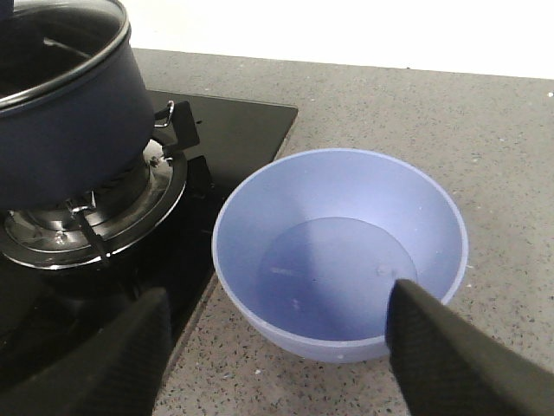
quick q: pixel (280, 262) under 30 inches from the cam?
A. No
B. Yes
B
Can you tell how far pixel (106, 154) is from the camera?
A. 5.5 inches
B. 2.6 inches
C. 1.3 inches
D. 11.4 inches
D
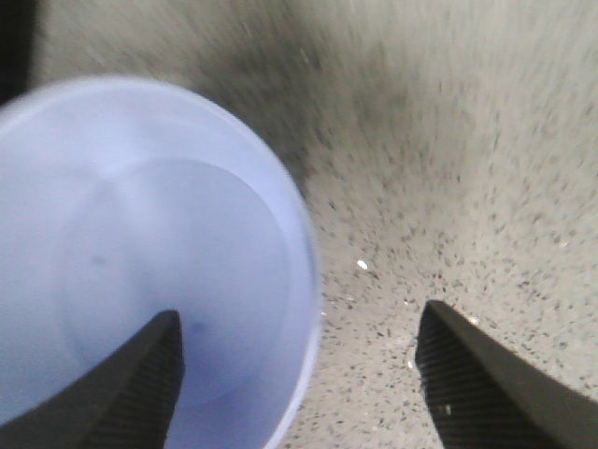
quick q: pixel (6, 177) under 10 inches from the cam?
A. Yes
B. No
A
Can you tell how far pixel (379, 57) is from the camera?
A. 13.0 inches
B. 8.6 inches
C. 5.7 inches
B
